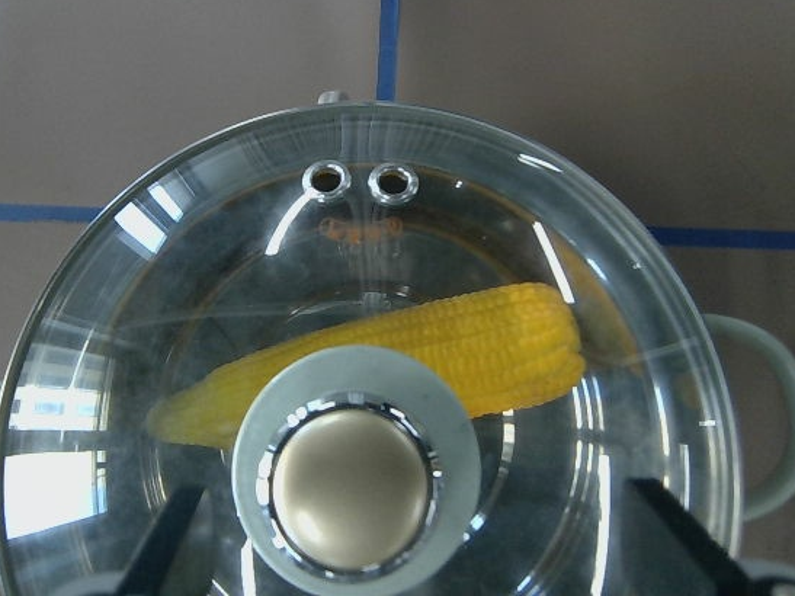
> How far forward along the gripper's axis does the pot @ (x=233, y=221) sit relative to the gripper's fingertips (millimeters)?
Around 108 mm to go.
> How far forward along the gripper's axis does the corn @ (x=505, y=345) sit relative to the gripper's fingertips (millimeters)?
Around 101 mm to go.
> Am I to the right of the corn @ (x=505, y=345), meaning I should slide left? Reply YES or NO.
NO
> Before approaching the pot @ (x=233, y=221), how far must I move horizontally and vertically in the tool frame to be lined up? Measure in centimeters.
Shift 6.2 cm left and 5.9 cm up.
